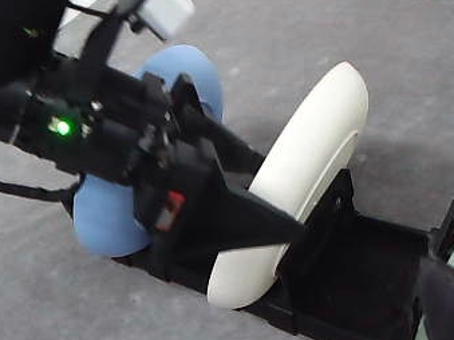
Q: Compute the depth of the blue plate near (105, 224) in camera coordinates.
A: 47.4 cm.
